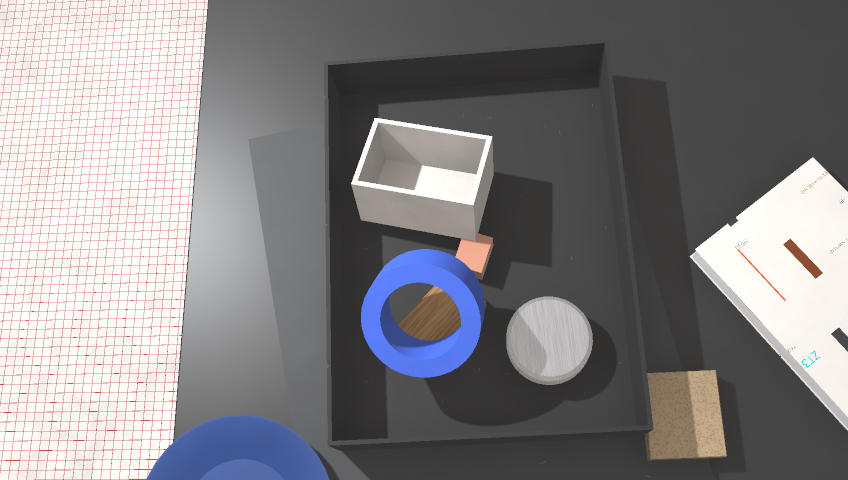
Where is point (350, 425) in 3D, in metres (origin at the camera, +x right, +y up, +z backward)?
(-0.075, -0.189, -0.907)

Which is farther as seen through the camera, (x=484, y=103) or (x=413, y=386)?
(x=484, y=103)

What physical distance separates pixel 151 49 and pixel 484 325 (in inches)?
46.88

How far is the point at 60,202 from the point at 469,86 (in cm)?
106.1

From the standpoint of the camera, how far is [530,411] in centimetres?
89.6

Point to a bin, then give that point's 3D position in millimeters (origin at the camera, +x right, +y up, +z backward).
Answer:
[424, 171], at (1, 74, -965)

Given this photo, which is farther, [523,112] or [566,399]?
[523,112]

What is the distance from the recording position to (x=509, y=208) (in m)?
0.960

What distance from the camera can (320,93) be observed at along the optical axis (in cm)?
102.6

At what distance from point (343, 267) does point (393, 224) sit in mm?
75

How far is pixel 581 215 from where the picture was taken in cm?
95.1

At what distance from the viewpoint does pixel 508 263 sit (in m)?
0.943

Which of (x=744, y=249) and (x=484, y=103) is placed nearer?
(x=744, y=249)

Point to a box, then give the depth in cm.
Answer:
(685, 416), 86.2 cm

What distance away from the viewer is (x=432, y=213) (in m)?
0.894

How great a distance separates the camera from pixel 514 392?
2.961 feet

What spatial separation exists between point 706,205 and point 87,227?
1.223 m

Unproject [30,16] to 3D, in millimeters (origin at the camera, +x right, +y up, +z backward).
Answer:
(-825, 469, -1872)

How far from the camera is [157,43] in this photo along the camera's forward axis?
5.990 feet
